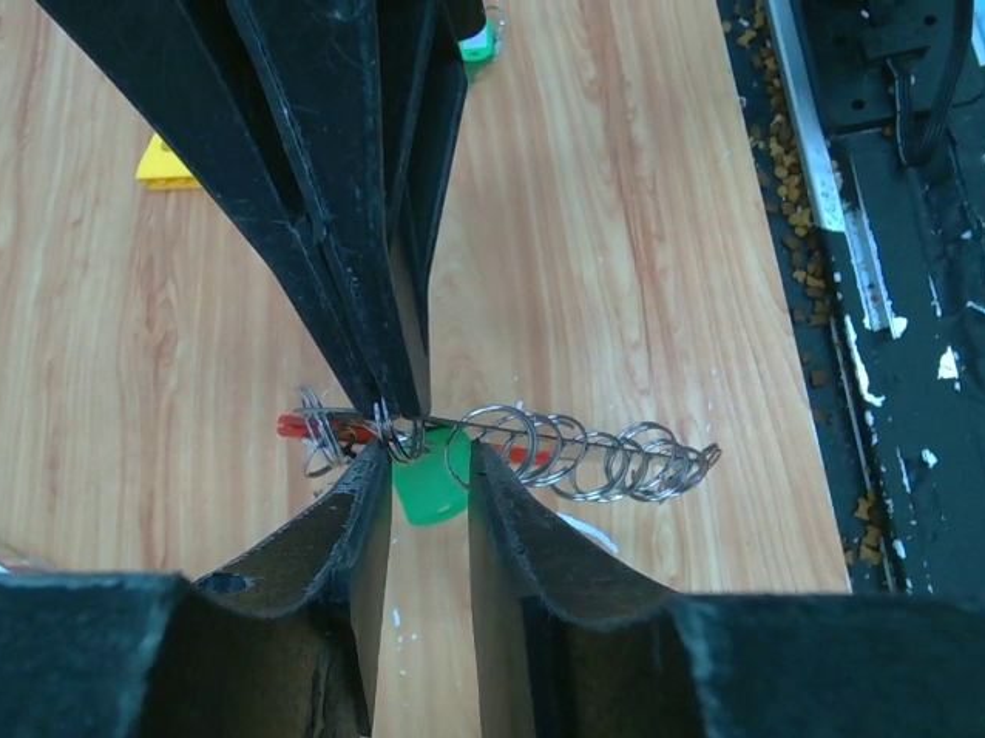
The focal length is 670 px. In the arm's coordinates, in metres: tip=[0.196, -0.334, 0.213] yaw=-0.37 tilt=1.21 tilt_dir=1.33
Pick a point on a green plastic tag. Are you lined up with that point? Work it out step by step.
Green plastic tag: at (433, 491)
Where the gripper would land, going straight down: (442, 461)
Offset right in the image ≈ -0.004 m
Offset up in the image ≈ -0.007 m
Image right, in the arm's axes = (cos(yaw), sin(yaw)) = (cos(-0.37), sin(-0.37)) = (0.932, -0.362)
Image up, in the arm's axes = (-sin(yaw), cos(yaw)) = (0.362, 0.932)
Move = offset right × image right + offset up × image up = -0.004 × (0.932, -0.362) + (-0.007) × (0.362, 0.932) = (-0.006, -0.005) m
Target = tip + move = (0.196, -0.334) + (-0.006, -0.005) = (0.190, -0.339) m
Length of the move = √((-0.006)² + (-0.005)²) = 0.008 m
Lined up (within 0.02 m)? 0.008 < 0.02, so yes
